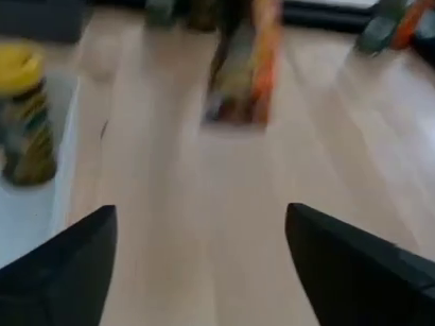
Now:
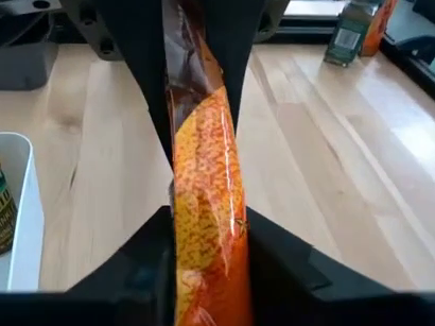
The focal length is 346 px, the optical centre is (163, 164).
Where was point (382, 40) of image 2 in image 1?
[412, 35]
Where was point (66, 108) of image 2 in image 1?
[97, 66]
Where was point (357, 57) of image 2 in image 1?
[386, 49]
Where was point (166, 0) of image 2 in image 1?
moved
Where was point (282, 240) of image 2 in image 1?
on the gripper
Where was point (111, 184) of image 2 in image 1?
[141, 137]
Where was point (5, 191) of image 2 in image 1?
[46, 125]
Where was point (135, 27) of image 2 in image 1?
moved
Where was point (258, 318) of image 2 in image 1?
on the gripper
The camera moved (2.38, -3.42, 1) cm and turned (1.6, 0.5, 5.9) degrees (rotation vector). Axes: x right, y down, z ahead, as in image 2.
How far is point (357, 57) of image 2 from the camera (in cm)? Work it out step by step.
In image 1: (386, 49)
Lens distortion: small
With the camera's turn undone = (386, 49) rotated by (-1.6, -0.5, -5.9) degrees = (367, 38)
Disparity in y = 38 - 57 = -19 px
Pixels from centre = 38 - 164 = -126 px
Depth = (focal length * move down - pixels from centre * move ahead) / disparity = (346 * (-3.42) - (-126) * 1) / (-19) = (-1183.32 - (-126)) / (-19) = -1057.32 / (-19) = 55.6 cm
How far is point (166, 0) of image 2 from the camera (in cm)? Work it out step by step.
In image 1: it moved, so can't triangulate
Depth: about 10.4 cm
